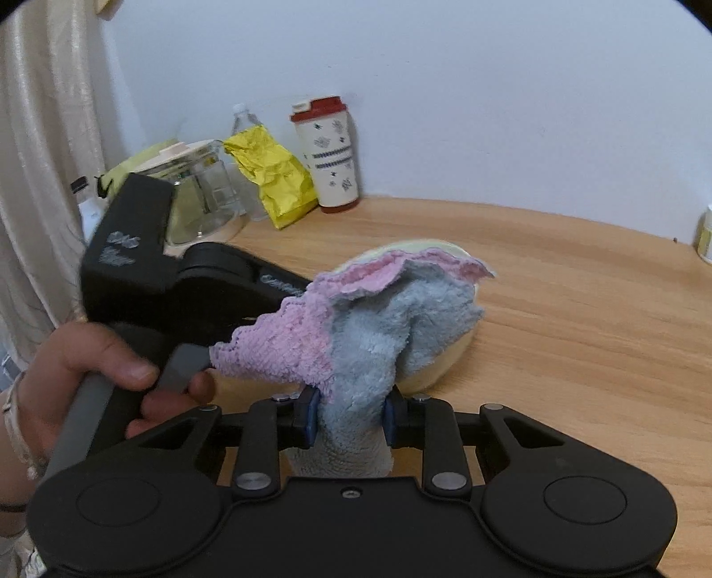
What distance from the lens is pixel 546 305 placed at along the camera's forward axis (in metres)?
0.34

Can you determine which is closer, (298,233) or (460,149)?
(460,149)

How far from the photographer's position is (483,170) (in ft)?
1.44

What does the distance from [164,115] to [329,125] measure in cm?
55.1

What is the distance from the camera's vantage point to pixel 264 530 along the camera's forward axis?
44 mm

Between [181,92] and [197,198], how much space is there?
341 millimetres

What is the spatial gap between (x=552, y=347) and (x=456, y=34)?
0.41m

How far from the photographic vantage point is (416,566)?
0.122ft

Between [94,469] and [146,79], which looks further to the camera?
[146,79]

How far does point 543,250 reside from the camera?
1.391ft

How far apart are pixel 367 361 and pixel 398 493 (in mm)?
50

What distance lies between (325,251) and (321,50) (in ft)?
1.13

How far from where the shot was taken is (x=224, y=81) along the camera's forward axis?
0.54 m

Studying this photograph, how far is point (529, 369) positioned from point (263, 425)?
0.28m

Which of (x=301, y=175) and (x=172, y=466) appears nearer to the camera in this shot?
(x=172, y=466)

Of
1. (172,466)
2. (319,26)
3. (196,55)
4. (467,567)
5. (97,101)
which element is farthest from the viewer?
(97,101)

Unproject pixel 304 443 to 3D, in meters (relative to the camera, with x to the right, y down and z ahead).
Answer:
(-0.013, 0.041, 0.094)

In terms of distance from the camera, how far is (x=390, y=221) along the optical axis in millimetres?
542

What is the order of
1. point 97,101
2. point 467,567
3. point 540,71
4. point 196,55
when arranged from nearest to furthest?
point 467,567 < point 540,71 < point 196,55 < point 97,101

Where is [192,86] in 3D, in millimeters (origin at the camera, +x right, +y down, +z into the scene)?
(-359, -517, 584)

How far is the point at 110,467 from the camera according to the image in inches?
2.01

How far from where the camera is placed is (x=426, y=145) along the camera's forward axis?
0.46 metres

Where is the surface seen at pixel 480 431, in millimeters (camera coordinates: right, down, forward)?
(39, 35, 86)
